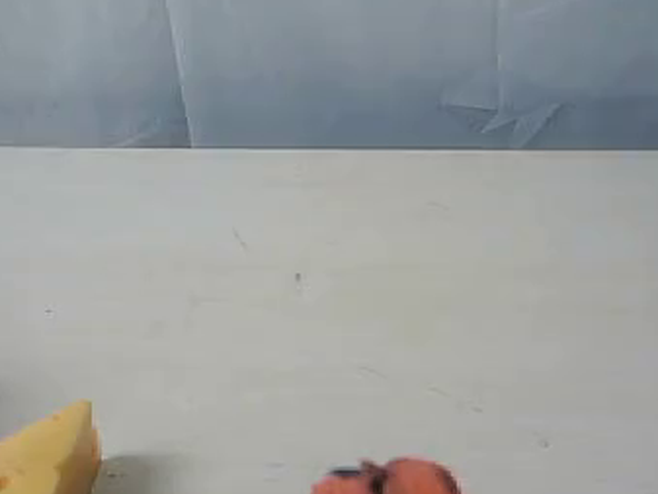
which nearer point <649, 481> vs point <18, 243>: point <649, 481>
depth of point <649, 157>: 68.1 cm
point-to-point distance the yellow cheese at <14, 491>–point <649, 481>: 24.9 cm
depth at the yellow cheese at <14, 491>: 35.6 cm
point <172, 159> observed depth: 70.1 cm
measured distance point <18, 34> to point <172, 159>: 18.3 cm
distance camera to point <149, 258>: 57.2 cm
